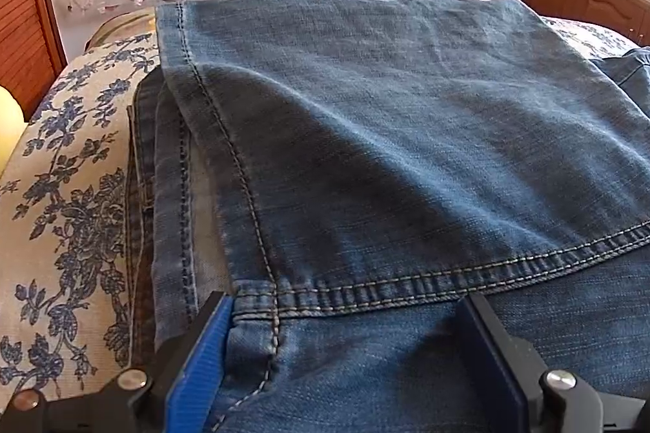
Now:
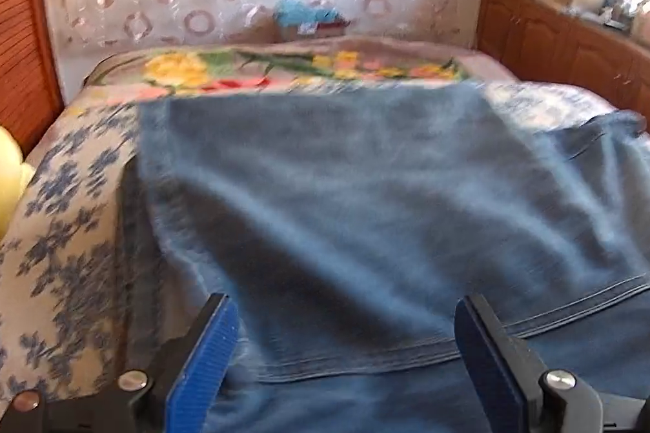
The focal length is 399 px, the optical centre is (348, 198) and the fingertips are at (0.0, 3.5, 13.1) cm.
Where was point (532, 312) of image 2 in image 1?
[620, 226]
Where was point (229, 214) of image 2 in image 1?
[275, 105]
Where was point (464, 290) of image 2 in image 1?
[550, 200]
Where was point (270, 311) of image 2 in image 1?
[327, 219]
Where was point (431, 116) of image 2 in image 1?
[482, 26]
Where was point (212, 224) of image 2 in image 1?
[254, 118]
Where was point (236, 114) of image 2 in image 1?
[271, 13]
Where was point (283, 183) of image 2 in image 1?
[332, 83]
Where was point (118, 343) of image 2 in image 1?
[135, 283]
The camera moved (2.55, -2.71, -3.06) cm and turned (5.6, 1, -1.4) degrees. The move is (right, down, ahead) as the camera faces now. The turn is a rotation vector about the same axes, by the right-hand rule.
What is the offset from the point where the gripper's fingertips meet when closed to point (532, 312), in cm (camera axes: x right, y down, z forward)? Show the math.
Same point in image 1: (620, 226)
Lens distortion: too large to triangulate
Depth ~ 16.5 cm
Right of the camera ~ 8.5 cm
Down from the camera ~ 5.3 cm
Offset = (right, down, depth) - fingertips = (8.5, 5.3, 16.5) - (0.0, 3.5, 13.1) = (8.5, 1.8, 3.4) cm
Would the fingertips close on that exact spot? no
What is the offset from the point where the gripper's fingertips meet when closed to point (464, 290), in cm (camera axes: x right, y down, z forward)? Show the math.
Same point in image 1: (550, 200)
Lens distortion: too large to triangulate
Depth ~ 17.9 cm
Right of the camera ~ 5.5 cm
Down from the camera ~ 4.3 cm
Offset = (right, down, depth) - fingertips = (5.5, 4.3, 17.9) - (0.0, 3.5, 13.1) = (5.5, 0.8, 4.8) cm
Would the fingertips close on that exact spot? no
